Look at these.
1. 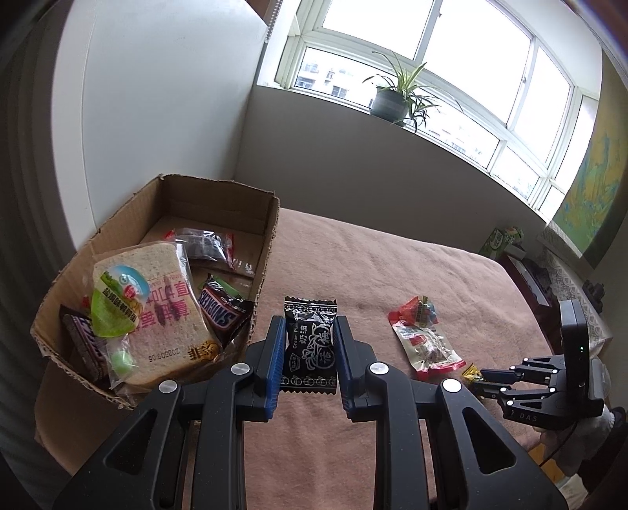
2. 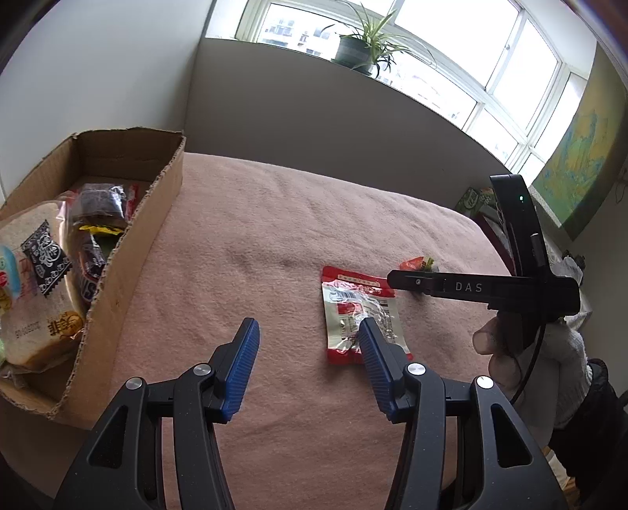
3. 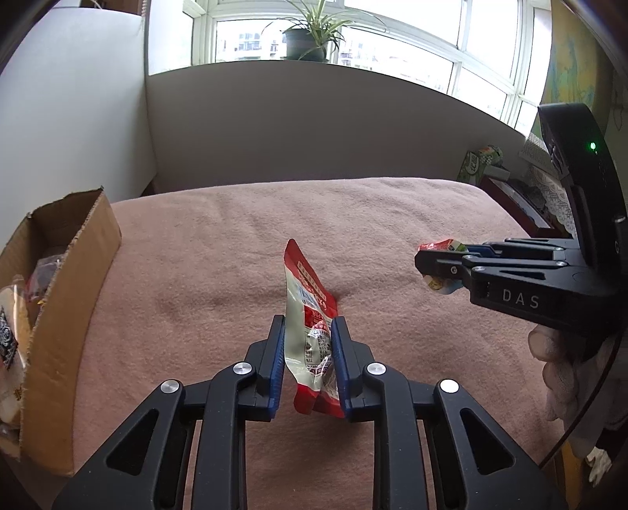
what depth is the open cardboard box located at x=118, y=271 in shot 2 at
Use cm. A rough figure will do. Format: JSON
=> {"result_cm": 11}
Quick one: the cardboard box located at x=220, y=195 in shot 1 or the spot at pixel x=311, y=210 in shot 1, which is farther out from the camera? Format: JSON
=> {"result": "spot at pixel x=311, y=210 in shot 1"}
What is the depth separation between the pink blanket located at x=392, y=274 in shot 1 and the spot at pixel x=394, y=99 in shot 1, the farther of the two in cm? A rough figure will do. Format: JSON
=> {"result_cm": 30}
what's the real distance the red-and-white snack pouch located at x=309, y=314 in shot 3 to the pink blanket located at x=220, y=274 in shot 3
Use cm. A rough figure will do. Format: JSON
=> {"result_cm": 11}
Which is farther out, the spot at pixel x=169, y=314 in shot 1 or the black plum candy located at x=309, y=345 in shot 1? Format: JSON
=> {"result": "spot at pixel x=169, y=314 in shot 1"}
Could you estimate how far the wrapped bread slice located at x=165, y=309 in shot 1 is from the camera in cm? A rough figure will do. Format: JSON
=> {"result_cm": 15}
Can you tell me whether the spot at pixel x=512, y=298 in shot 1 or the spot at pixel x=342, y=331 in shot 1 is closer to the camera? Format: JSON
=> {"result": "spot at pixel x=342, y=331 in shot 1"}
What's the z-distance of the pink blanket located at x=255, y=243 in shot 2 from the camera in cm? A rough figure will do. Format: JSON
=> {"result_cm": 22}
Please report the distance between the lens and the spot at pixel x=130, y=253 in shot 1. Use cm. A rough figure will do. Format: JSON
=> {"result_cm": 16}
